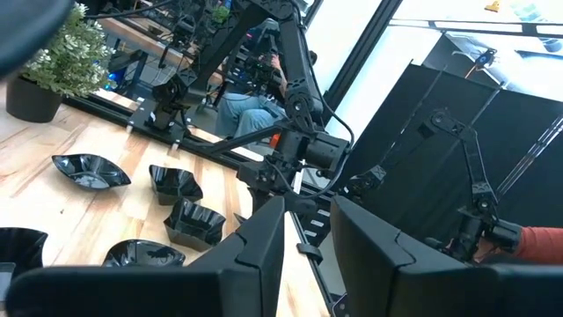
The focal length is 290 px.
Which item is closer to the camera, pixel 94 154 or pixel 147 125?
pixel 94 154

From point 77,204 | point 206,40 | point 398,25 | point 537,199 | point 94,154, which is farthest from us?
point 398,25

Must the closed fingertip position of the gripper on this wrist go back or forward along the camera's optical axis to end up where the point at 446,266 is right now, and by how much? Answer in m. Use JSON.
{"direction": "back", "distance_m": 0.052}

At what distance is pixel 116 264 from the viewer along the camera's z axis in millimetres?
335

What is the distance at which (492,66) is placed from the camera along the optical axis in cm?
315.4

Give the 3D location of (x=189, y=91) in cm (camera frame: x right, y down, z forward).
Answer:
(-21.4, -16.0, 65.0)

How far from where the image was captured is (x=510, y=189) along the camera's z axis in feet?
5.988

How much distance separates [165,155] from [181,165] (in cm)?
4.3

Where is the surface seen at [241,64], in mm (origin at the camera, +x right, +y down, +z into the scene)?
(-362, -833, 2458)

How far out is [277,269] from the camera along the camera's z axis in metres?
0.085

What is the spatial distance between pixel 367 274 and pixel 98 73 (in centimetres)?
58.3

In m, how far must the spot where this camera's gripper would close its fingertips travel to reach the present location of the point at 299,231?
0.588

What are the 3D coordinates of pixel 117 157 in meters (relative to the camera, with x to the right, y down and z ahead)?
(-0.329, -0.008, 0.561)

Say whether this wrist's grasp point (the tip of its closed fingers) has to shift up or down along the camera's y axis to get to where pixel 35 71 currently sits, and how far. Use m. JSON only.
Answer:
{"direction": "up", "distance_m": 0.158}

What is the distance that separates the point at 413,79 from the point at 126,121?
2.724 meters

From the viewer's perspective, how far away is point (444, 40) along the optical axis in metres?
3.469

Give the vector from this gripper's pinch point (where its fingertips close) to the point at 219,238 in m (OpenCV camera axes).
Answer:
(-0.115, 0.107, 0.356)

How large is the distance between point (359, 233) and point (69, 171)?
19.50 inches

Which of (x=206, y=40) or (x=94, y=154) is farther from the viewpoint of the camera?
(x=206, y=40)

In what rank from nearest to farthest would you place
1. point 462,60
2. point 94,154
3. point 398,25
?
point 94,154
point 462,60
point 398,25

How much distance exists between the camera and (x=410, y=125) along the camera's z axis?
260.9cm

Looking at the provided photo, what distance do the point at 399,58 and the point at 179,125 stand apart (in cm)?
365.9

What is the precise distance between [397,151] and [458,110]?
596 millimetres

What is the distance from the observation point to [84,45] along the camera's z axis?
1.548 feet

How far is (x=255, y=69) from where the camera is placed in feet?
7.956

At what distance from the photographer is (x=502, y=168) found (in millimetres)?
1869

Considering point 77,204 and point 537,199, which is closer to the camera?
point 77,204
